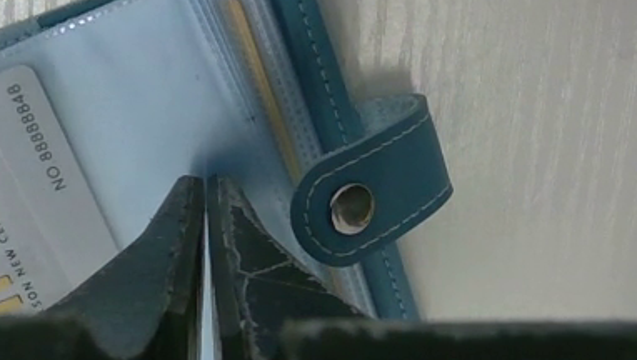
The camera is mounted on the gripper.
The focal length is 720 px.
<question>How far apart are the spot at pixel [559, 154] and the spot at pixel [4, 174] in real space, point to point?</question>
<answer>12.1 cm</answer>
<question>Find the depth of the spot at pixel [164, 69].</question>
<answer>14.7 cm</answer>
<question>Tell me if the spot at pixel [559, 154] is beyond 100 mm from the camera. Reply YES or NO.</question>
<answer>YES</answer>
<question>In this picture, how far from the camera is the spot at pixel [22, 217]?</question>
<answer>15.1 cm</answer>
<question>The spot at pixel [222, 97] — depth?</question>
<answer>15.0 cm</answer>
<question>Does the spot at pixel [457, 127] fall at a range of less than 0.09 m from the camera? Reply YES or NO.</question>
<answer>NO</answer>
